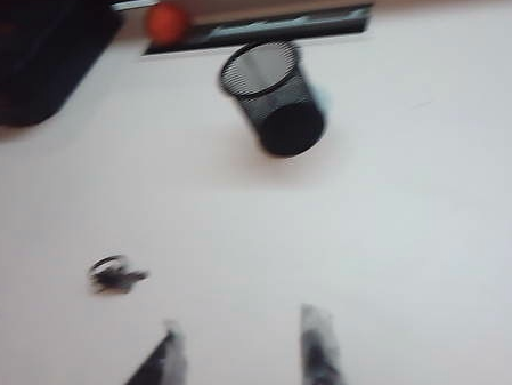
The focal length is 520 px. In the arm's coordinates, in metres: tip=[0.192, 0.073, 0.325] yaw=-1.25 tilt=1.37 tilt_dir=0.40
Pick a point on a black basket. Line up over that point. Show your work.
Black basket: pixel (271, 96)
Where the gripper would land: below the image
Offset right in the image ≈ -0.098 m
Offset up in the image ≈ 0.350 m
Image right, in the arm's axes = (cos(yaw), sin(yaw)) = (cos(-1.25), sin(-1.25)) = (0.315, -0.949)
Image up, in the arm's axes = (-sin(yaw), cos(yaw)) = (0.949, 0.315)
Move = offset right * image right + offset up * image up = -0.098 * (0.315, -0.949) + 0.350 * (0.949, 0.315) = (0.301, 0.203) m
Target = tip + move = (0.192, 0.073) + (0.301, 0.203) = (0.493, 0.276) m
Length of the move = sqrt(0.301^2 + 0.203^2) = 0.363 m
Already lined up (within 0.02 m)? 0.363 >= 0.02, so no
